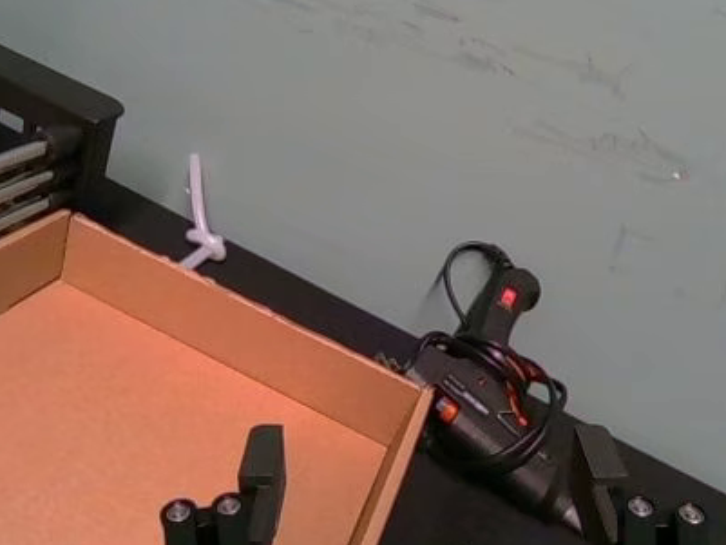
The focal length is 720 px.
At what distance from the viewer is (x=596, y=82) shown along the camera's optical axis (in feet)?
1.17

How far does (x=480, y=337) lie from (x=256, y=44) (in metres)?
0.21

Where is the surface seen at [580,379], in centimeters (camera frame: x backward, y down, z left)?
(-42.2, 6.4, -13.0)

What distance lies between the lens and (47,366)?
0.32 m

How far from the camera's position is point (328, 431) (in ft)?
1.13

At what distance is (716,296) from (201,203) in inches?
12.02

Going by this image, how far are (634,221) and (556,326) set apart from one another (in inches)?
3.06

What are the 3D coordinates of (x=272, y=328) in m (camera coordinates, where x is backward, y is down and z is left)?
(-0.343, 0.026, 0.042)

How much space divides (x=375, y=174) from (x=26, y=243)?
186 millimetres

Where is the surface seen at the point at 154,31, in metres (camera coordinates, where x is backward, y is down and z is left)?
(-0.430, -0.146, 0.126)

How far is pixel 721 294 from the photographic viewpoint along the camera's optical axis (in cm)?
37.6

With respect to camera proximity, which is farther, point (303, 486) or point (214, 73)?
point (214, 73)

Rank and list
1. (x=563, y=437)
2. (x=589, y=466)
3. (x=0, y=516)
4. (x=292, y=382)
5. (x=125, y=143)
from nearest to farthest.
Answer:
1. (x=589, y=466)
2. (x=0, y=516)
3. (x=292, y=382)
4. (x=563, y=437)
5. (x=125, y=143)

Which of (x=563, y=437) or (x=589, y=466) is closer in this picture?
(x=589, y=466)

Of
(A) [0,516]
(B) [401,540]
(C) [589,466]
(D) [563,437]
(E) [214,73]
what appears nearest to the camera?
(C) [589,466]

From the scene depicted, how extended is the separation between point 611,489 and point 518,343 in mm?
264

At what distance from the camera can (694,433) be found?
41.1 cm

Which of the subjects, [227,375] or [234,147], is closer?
[227,375]

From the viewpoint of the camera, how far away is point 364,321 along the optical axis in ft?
1.41

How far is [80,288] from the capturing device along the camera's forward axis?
0.37 m

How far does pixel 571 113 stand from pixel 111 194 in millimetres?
287

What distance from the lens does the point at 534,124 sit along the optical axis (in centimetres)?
37.4

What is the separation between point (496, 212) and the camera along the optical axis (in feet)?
1.31
